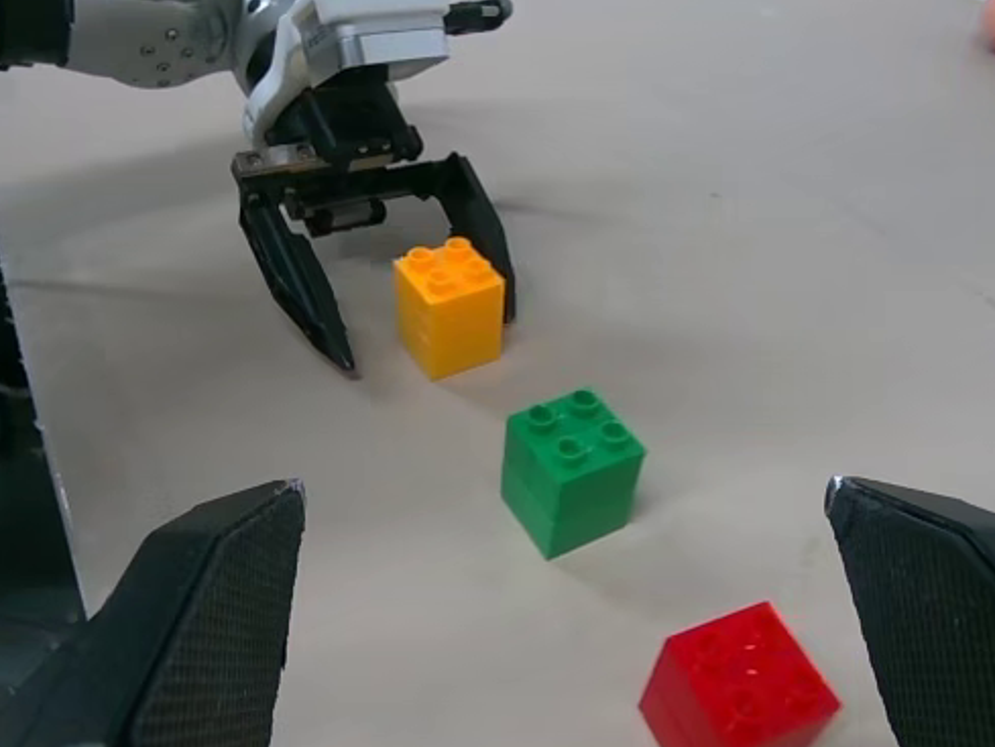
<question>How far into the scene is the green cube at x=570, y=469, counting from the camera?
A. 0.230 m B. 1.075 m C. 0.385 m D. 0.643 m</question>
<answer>A</answer>
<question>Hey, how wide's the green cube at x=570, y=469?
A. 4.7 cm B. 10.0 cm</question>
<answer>A</answer>
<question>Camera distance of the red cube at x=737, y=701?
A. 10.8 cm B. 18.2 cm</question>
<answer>B</answer>
